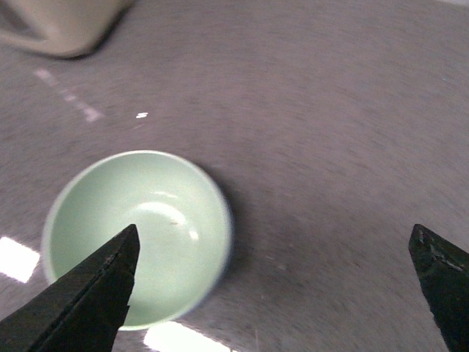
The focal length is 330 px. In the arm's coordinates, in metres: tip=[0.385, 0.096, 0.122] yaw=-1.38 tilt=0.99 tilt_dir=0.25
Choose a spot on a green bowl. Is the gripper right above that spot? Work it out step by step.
Green bowl: at (155, 191)
Going straight down, the gripper lands at: (269, 289)
Offset right in the picture ≈ -0.103 m
Offset up in the picture ≈ 0.082 m
Picture right, in the arm's axes = (cos(yaw), sin(yaw)) = (cos(-1.38), sin(-1.38)) = (0.190, -0.982)
Picture up, in the arm's axes = (-sin(yaw), cos(yaw)) = (0.982, 0.190)
Move = offset right × picture right + offset up × picture up = -0.103 × (0.190, -0.982) + 0.082 × (0.982, 0.190) = (0.061, 0.117) m
New position = tip + move = (0.385, 0.096) + (0.061, 0.117) = (0.446, 0.213) m
Distance to move = √(0.061² + 0.117²) = 0.132 m
Lined up (within 0.02 m)? 0.132 ≥ 0.02, so no
